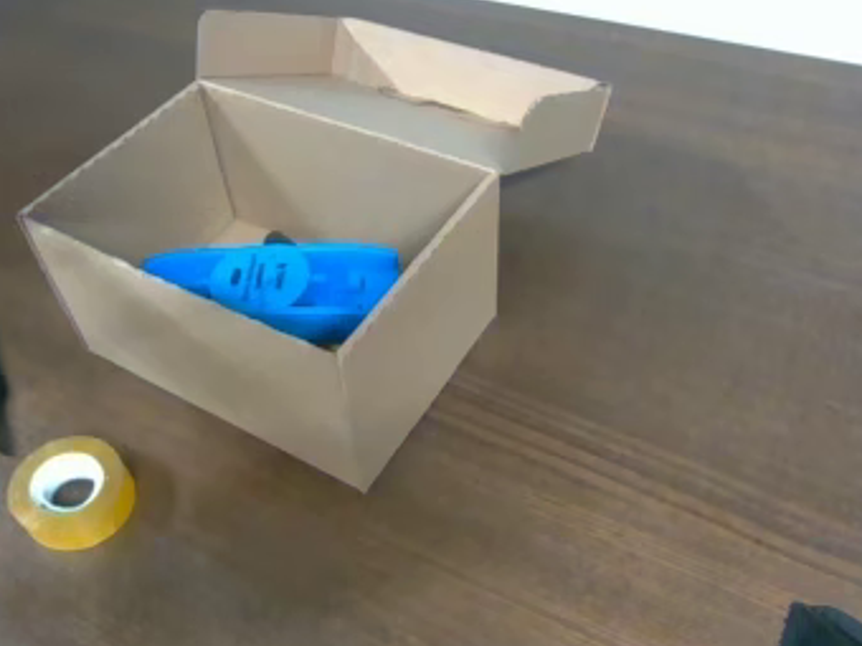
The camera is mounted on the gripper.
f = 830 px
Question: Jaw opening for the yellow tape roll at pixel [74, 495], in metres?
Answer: 0.052

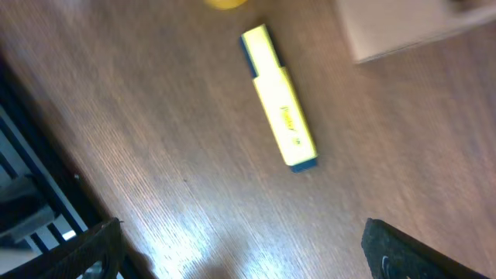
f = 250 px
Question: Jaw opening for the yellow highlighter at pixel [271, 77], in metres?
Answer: 0.027

